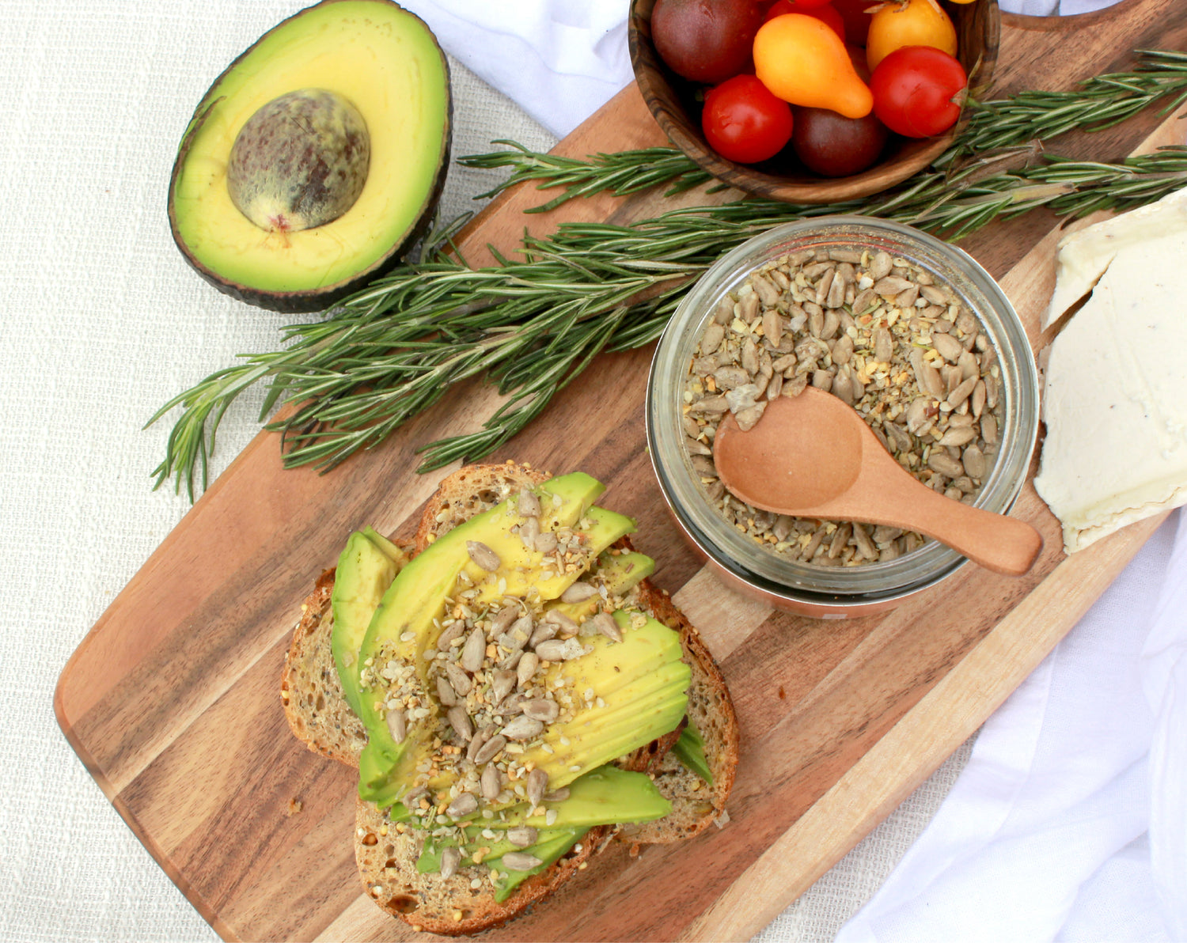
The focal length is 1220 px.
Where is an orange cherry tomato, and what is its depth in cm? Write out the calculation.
Pixel: (809, 66)
Edges: (759, 28), (869, 111)
Size in the image = sqrt((869 - 759)**2 + (111 - 28)**2) = 138 px
Physical size ~ 3.4 cm
Distance = focal length * physical size / size in the image = 1220 * 3.4 / 138 = 30.1 cm
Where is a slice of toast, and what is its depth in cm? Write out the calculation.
Pixel: (403, 847)
Edges: (285, 708), (730, 776)
Size in the image = sqrt((730 - 285)**2 + (776 - 708)**2) = 450 px
Physical size ~ 12.6 cm
Distance = focal length * physical size / size in the image = 1220 * 12.6 / 450 = 34.2 cm
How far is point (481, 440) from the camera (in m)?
0.352
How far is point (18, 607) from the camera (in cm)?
40.5
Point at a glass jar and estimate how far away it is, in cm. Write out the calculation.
Pixel: (742, 547)
Edges: (728, 582), (949, 244)
Size in the image = sqrt((949 - 728)**2 + (582 - 244)**2) = 404 px
Physical size ~ 10.1 cm
Distance = focal length * physical size / size in the image = 1220 * 10.1 / 404 = 30.5 cm
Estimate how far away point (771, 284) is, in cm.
31.1
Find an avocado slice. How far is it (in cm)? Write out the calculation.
Pixel: (427, 607)
Edges: (358, 769), (574, 472)
Size in the image = sqrt((574 - 358)**2 + (769 - 472)**2) = 367 px
Physical size ~ 9.1 cm
Distance = focal length * physical size / size in the image = 1220 * 9.1 / 367 = 30.3 cm
